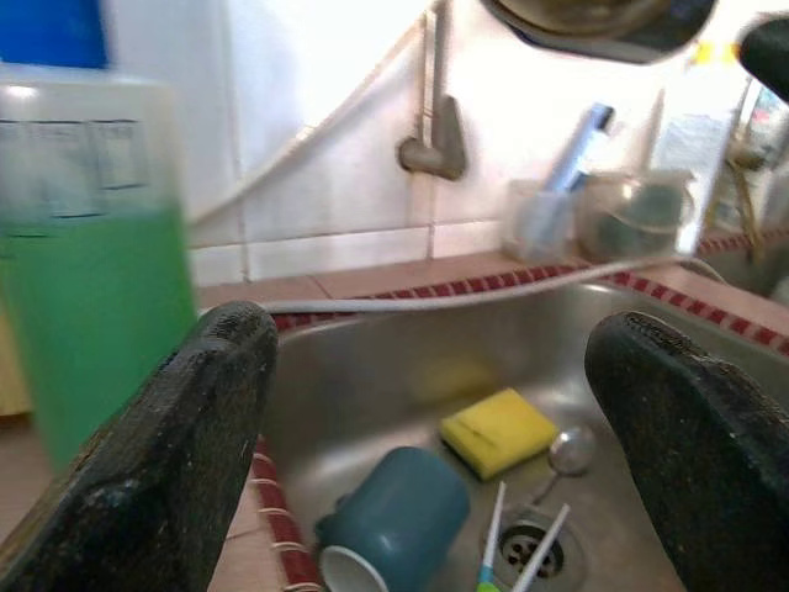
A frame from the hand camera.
> Determine whether the yellow sponge seen at [499, 431] is narrower than 0.03 m. (yes/no)
no
> Estimate the camera's range to the yellow sponge seen at [499, 431]. Use m. Round it.
0.47 m
